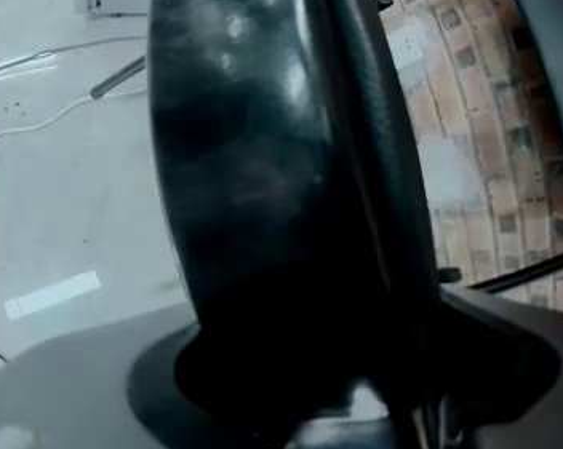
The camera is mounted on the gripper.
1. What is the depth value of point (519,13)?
around 174 mm
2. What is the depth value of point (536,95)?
around 219 mm
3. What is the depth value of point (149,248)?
around 560 mm
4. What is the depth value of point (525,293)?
around 365 mm
